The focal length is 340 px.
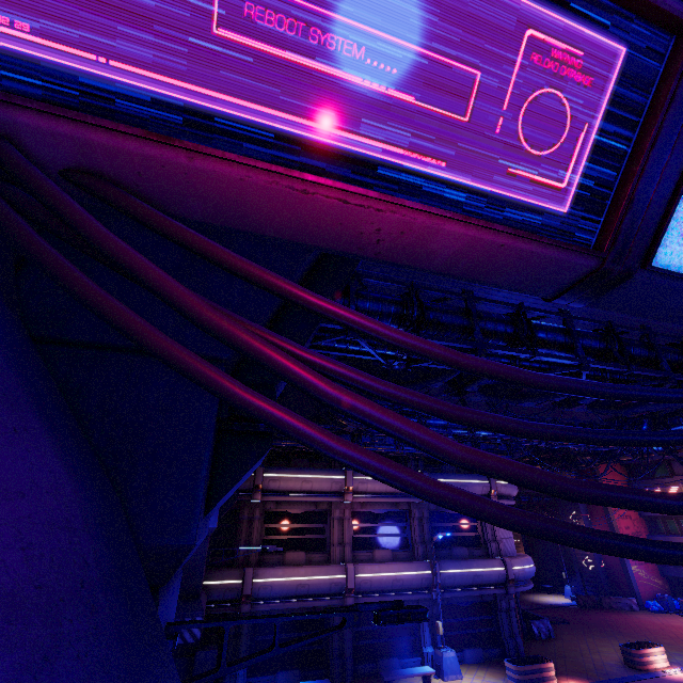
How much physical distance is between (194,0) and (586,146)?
95.5 inches

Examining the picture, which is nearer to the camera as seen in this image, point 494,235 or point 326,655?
point 494,235

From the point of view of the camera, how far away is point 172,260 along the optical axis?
4195 millimetres

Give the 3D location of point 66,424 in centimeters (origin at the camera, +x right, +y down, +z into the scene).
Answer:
(-180, 54, 224)

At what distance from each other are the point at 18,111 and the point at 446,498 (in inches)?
105

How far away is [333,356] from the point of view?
11.3m

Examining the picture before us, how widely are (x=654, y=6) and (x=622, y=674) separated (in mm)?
26261

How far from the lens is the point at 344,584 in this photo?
1717 centimetres

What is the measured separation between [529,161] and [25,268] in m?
4.82

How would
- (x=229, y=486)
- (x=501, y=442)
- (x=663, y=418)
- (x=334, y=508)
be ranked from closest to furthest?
(x=229, y=486), (x=501, y=442), (x=334, y=508), (x=663, y=418)

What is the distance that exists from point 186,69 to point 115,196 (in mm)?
730

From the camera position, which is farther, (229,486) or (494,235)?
(229,486)

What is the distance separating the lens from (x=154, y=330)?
156 cm

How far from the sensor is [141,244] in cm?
417

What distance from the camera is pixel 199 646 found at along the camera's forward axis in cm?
1209

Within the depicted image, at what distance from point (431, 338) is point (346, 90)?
4.66 meters

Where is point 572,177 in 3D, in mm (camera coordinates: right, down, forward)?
(1561, -1106, 2307)

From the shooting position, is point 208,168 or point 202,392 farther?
point 202,392

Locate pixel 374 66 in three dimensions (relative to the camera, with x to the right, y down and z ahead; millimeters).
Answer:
(178, -1499, 1862)

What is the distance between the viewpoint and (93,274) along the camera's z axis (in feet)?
12.5

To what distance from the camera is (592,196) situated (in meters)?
2.38

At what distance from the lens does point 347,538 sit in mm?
18906

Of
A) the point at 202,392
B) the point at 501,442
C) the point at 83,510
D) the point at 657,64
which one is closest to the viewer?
the point at 83,510
